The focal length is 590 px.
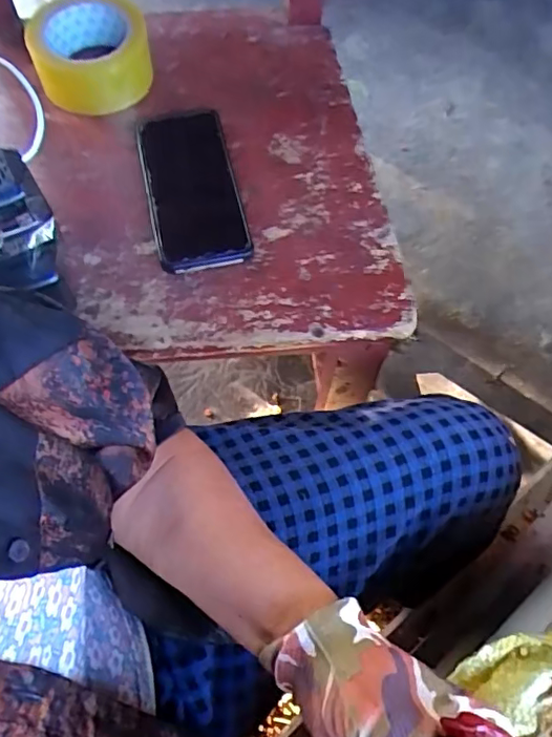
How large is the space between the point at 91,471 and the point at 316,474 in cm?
16.4

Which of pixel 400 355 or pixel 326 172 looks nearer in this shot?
pixel 326 172

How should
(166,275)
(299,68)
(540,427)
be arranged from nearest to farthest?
1. (166,275)
2. (299,68)
3. (540,427)

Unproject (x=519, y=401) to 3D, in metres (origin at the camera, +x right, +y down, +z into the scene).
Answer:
(0.430, 0.058, 1.040)

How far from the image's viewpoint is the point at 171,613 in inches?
14.34

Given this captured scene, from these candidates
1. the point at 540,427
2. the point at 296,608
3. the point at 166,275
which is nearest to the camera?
the point at 296,608

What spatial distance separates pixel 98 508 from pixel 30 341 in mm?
94

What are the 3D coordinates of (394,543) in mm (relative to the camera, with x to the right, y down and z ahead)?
(80, 119, 401)

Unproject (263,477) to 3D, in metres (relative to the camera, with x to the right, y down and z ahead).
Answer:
(-0.008, 0.076, 0.414)

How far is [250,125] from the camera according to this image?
22.29 inches

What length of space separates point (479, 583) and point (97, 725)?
370 millimetres

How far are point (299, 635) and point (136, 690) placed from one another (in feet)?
0.43

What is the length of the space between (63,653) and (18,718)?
0.04 metres

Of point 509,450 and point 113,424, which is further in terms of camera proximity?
point 509,450

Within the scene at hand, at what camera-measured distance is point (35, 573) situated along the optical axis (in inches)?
10.42

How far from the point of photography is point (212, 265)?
493mm

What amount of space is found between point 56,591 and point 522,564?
411 mm

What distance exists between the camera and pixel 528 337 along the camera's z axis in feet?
3.60

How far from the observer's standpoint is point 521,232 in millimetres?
1227

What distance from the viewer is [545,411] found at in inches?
40.45

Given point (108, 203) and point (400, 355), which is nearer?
point (108, 203)

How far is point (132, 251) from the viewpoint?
496mm

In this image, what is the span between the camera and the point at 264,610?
0.964 feet
